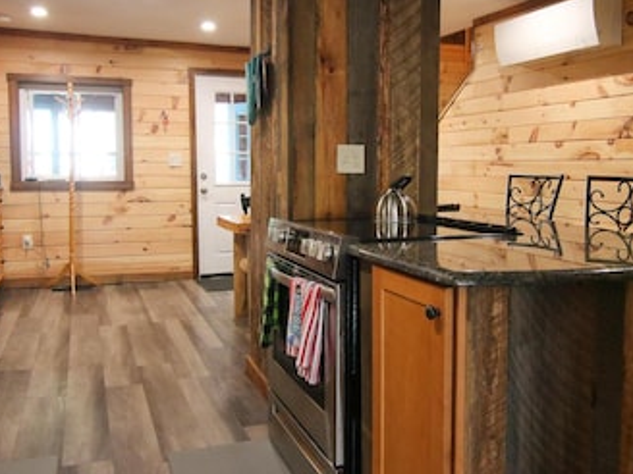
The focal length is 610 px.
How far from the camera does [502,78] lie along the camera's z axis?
454cm

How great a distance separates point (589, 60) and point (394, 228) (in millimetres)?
2356

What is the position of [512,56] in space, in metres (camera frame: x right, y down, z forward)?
(1.37, -1.27, 4.17)

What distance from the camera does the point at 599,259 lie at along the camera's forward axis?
61.4 inches

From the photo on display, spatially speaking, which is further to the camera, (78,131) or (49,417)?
(78,131)

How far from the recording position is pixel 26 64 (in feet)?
17.8

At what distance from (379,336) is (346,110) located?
134 centimetres

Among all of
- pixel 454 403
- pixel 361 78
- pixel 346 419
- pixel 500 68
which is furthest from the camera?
pixel 500 68

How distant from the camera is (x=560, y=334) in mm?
1484

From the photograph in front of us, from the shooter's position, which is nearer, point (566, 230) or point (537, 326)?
point (537, 326)

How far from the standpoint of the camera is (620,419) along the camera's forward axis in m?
1.57

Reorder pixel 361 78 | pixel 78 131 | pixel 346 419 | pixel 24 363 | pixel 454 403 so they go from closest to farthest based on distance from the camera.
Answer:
1. pixel 454 403
2. pixel 346 419
3. pixel 361 78
4. pixel 24 363
5. pixel 78 131

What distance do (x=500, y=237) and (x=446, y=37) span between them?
3.96 meters

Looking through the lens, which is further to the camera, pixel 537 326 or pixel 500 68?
pixel 500 68

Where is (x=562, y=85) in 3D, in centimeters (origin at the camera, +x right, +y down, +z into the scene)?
(165, -102, 401)

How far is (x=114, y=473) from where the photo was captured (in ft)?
7.98

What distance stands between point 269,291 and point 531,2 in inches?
124

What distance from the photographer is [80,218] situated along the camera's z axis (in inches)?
226

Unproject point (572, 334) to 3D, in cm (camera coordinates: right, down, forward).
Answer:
(62, 23, 149)

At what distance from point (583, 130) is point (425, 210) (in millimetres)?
1581

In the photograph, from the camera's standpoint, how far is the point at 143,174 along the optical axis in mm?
5863

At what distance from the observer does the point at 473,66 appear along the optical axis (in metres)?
4.87

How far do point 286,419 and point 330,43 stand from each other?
64.5 inches
